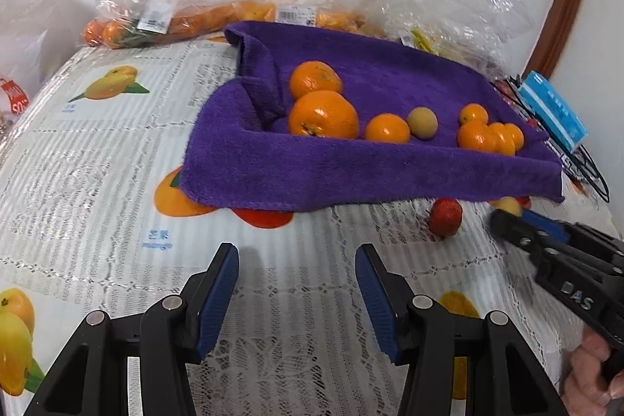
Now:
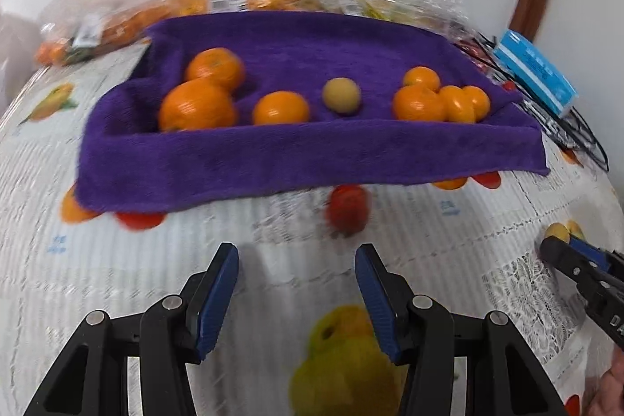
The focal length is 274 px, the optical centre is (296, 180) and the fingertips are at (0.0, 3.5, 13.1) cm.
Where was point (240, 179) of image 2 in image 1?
[369, 187]
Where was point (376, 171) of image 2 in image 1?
[457, 188]
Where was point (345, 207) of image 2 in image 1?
[447, 216]
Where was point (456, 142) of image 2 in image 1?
[508, 171]
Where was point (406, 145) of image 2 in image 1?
[478, 169]
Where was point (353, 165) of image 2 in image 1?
[445, 183]
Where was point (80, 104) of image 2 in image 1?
[152, 90]
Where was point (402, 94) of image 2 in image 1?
[466, 127]
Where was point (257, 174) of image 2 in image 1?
[383, 184]
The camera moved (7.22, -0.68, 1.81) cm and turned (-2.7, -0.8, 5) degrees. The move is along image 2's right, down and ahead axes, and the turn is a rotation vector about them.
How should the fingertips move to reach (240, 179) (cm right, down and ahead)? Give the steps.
Match in image 1: (369, 187)
Lens distortion: small
With the camera's turn undone = (369, 187) rotated by (2.7, 0.8, -5) degrees = (373, 168)
Disparity in x = 373 − 240 = 133 px
Pixels from centre = 373 − 296 = 77 px
Depth = (focal length × move right − pixels from centre × move ahead) ÷ disparity = (274 × 7.22 − 77 × 1.81) ÷ 133 = (1978.28 − 139.37) ÷ 133 = 1838.91 ÷ 133 = 13.8 cm
Right of the camera = (x − centre x) × depth ÷ focal length = (240 − 296) × 13.8 ÷ 274 = -2.8 cm
Down from the camera = (y − centre y) × depth ÷ focal length = (179 − 180) × 13.8 ÷ 274 = -0.1 cm
From the fingertips = (right, down, depth) − fingertips = (-2.8, -0.1, 13.8) − (0.0, 3.5, 13.1) = (-2.8, -3.6, 0.7) cm
Would the fingertips close on that exact spot? no
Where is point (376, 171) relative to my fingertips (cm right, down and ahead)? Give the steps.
Match in image 1: (457, 188)
Lens distortion: too large to triangulate
Depth by eye ≈ 15.4 cm
Right of the camera = (x − centre x) × depth ÷ focal length = (376 − 296) × 15.4 ÷ 274 = 4.5 cm
Down from the camera = (y − centre y) × depth ÷ focal length = (171 − 180) × 15.4 ÷ 274 = -0.5 cm
From the fingertips = (right, down, depth) − fingertips = (4.5, -0.5, 15.4) − (0.0, 3.5, 13.1) = (4.5, -4.0, 2.3) cm
Would the fingertips close on that exact spot? no
